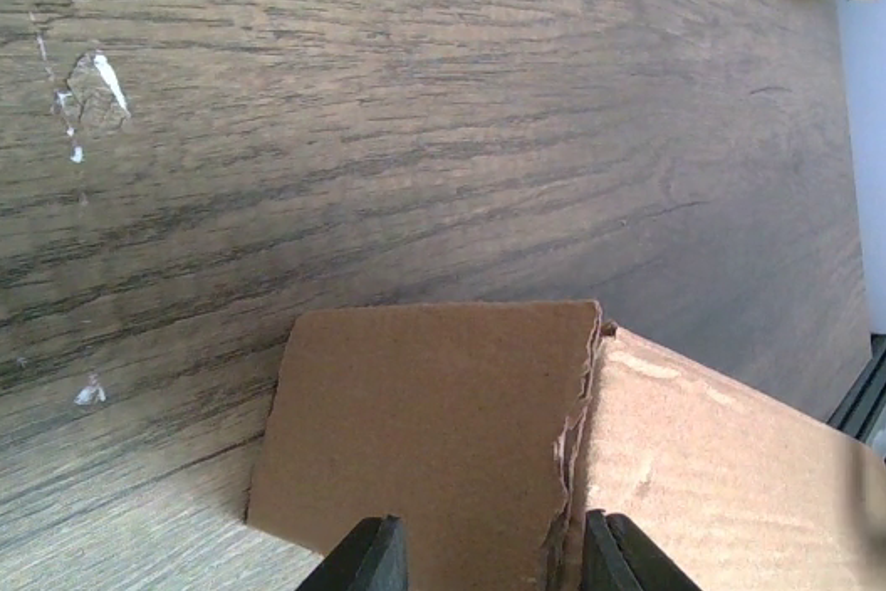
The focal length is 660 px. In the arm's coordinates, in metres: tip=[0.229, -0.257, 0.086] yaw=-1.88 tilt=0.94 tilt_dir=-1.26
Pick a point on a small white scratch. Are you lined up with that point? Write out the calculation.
Small white scratch: pixel (101, 61)
Going straight down, the gripper lands at: (494, 554)
Error right in the image: about -0.029 m
Error up in the image: about 0.090 m
Image right, in the arm's axes = (cos(yaw), sin(yaw)) = (cos(-1.88), sin(-1.88)) = (-0.304, -0.953)
Image up, in the arm's axes = (-sin(yaw), cos(yaw)) = (0.953, -0.304)
Move = error right * image right + error up * image up = -0.029 * (-0.304, -0.953) + 0.090 * (0.953, -0.304) = (0.095, 0.000) m
Target = tip + move = (0.229, -0.257) + (0.095, 0.000) = (0.324, -0.257) m
Length of the move = sqrt(0.095^2 + 0.000^2) = 0.095 m
Lined up (within 0.02 m)? 0.095 >= 0.02, so no
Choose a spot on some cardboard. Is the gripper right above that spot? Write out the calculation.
Cardboard: pixel (480, 422)
Going straight down, the gripper lands at: (494, 554)
Error right in the image: about 0.009 m (measured parallel to the ground, though from here the point appears left of the landing spot)
Error up in the image: about 0.018 m
Image right, in the arm's axes = (cos(yaw), sin(yaw)) = (cos(-1.88), sin(-1.88)) = (-0.304, -0.953)
Image up, in the arm's axes = (-sin(yaw), cos(yaw)) = (0.953, -0.304)
Move = error right * image right + error up * image up = 0.009 * (-0.304, -0.953) + 0.018 * (0.953, -0.304) = (0.014, -0.014) m
Target = tip + move = (0.229, -0.257) + (0.014, -0.014) = (0.243, -0.271) m
Length of the move = sqrt(0.014^2 + (-0.014)^2) = 0.01980 m
Lined up (within 0.02 m)? 0.01980 < 0.02, so yes
